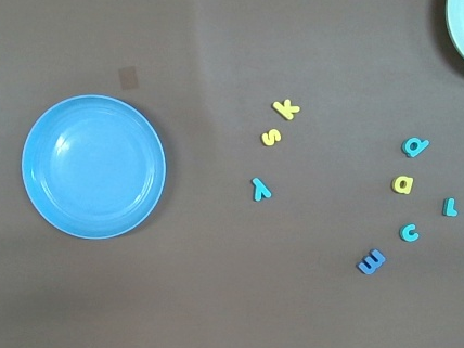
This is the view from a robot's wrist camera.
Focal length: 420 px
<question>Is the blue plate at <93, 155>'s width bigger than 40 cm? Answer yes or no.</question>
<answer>no</answer>
